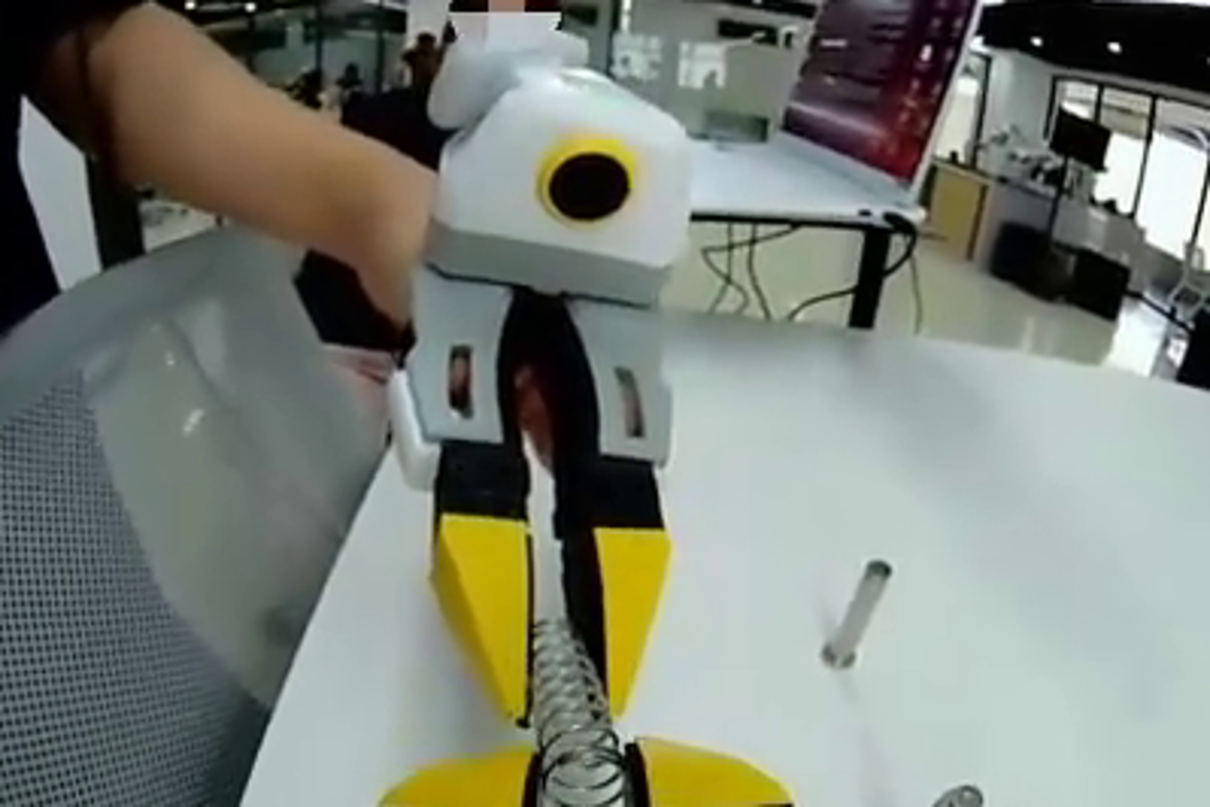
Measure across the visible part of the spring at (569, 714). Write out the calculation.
Actual size ≈ 1.6 cm
Endpoints: (531, 721), (606, 708)
Apparent size = √((606 - 531)² + (721 - 708)²) = 76 px
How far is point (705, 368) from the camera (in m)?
0.520
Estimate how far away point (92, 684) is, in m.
0.181
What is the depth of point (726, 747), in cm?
23.4
